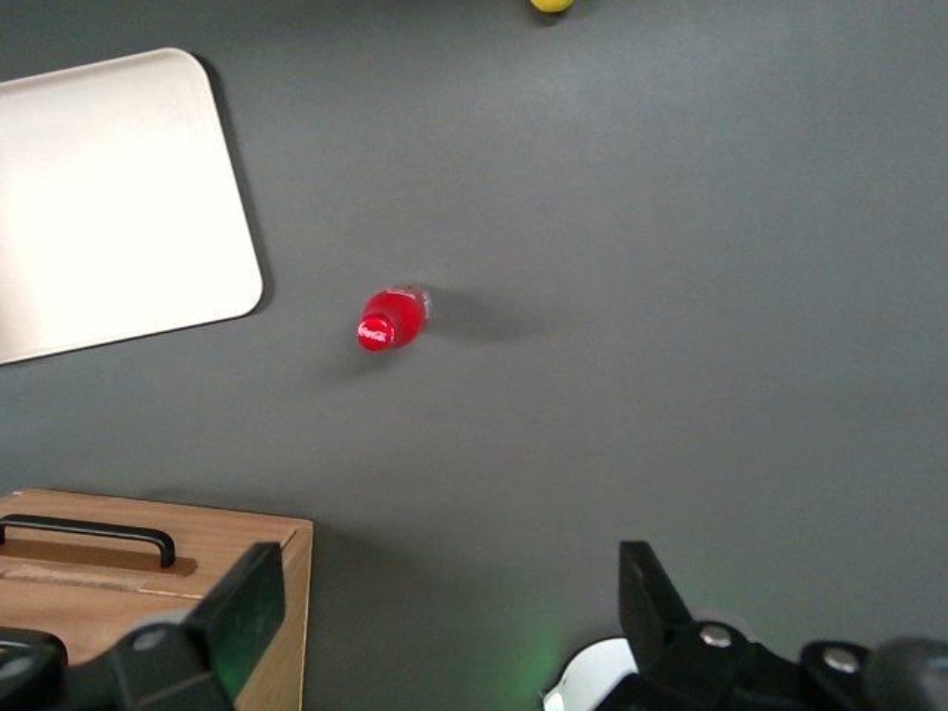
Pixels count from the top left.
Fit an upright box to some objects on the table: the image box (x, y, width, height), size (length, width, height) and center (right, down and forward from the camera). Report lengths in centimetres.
red bottle: [357, 286, 73, 65]; [4.7, 4.4, 15.6]; [-6.9, -3.9, 52.7] cm

